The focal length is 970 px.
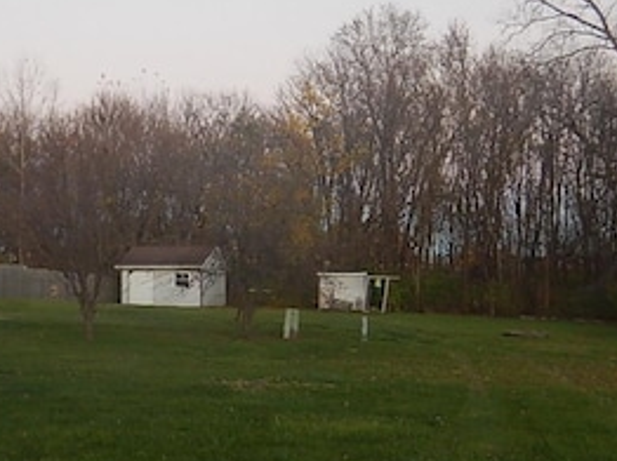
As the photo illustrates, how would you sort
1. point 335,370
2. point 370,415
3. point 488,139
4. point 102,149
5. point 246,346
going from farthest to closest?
1. point 488,139
2. point 102,149
3. point 246,346
4. point 335,370
5. point 370,415

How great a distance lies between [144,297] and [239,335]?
22.3 metres

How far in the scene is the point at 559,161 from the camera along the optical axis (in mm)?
48719

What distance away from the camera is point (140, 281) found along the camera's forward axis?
158 ft

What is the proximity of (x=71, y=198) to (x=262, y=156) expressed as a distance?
23.2m

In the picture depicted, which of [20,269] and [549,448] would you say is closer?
[549,448]

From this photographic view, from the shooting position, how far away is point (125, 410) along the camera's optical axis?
11081mm

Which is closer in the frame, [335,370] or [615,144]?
[335,370]

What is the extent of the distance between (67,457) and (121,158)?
39.9 meters

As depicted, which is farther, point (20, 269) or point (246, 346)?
point (20, 269)

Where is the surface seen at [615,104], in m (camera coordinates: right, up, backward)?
(13.21, 5.37, -45.89)

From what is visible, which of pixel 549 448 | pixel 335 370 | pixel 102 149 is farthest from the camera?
pixel 102 149

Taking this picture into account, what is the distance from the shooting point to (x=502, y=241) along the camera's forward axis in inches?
1940

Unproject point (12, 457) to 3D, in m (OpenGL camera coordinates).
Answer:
(-2.50, -1.93, -7.84)

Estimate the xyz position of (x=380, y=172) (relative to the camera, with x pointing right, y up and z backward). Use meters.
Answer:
(3.46, 2.82, -50.45)

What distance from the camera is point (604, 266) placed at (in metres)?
46.8

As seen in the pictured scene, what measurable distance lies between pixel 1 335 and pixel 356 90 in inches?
1193

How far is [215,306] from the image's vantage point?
46210mm

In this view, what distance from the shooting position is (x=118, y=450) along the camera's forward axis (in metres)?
8.38

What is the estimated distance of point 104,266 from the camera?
954 inches

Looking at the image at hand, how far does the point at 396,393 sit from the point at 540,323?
26.3m

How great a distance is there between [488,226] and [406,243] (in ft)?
13.1

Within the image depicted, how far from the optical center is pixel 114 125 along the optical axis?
48.0m
